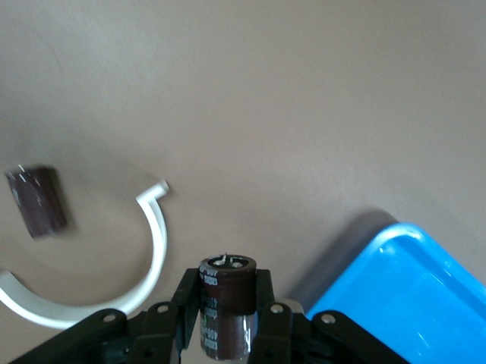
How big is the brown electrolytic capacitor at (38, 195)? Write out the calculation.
Physical span ≈ 6.2 cm
Edges: (28, 168), (52, 234)
Apparent span = √((52 - 28)² + (234 - 168)²) = 70 px
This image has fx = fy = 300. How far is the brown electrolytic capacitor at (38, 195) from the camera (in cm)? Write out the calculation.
Distance from the camera = focal length × physical span / apparent span = 300 × 6.2 / 70 = 26.6 cm
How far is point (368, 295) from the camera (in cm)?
33.4
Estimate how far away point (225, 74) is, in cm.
27.5
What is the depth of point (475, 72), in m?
0.305
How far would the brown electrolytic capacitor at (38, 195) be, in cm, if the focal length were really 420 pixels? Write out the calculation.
Distance from the camera = focal length × physical span / apparent span = 420 × 6.2 / 70 = 37.2 cm
